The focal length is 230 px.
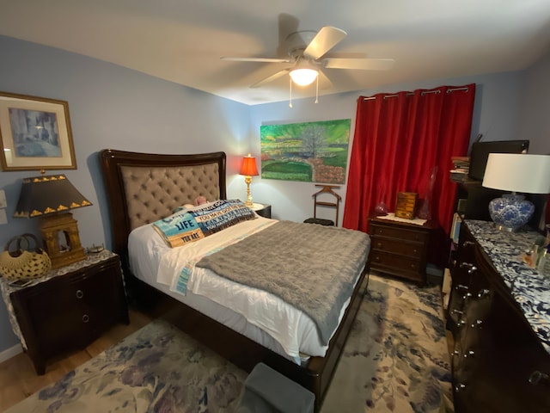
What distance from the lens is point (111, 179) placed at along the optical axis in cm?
213

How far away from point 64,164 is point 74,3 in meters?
1.19

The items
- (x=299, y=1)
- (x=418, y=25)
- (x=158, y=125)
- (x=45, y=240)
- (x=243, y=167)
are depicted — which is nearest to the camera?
(x=299, y=1)

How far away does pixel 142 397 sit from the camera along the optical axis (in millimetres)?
1494

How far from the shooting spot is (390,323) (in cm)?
212

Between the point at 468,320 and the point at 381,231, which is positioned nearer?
the point at 468,320

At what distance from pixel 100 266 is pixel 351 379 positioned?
82.3 inches

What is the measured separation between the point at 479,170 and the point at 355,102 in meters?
1.62

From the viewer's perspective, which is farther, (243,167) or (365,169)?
(243,167)

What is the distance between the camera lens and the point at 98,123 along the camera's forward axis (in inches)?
82.4

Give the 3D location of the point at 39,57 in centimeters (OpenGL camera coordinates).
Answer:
(-177, 113, -174)

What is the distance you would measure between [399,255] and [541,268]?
5.59 feet

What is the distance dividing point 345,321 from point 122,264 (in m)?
2.15

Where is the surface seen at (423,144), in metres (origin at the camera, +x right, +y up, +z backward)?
(1.72, 0.71, -2.68)

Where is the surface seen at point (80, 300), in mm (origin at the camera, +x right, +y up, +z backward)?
(-1489, -720, -1761)

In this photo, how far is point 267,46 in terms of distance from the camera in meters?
1.78

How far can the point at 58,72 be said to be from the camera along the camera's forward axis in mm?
1829

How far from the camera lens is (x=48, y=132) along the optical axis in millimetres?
1818

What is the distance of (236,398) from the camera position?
4.86 feet

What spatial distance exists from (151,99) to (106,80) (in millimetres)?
427

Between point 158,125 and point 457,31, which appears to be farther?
point 158,125

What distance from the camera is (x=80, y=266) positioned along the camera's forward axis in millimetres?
1778

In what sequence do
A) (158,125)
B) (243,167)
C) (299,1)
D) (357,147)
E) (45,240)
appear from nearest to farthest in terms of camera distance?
1. (299,1)
2. (45,240)
3. (158,125)
4. (357,147)
5. (243,167)
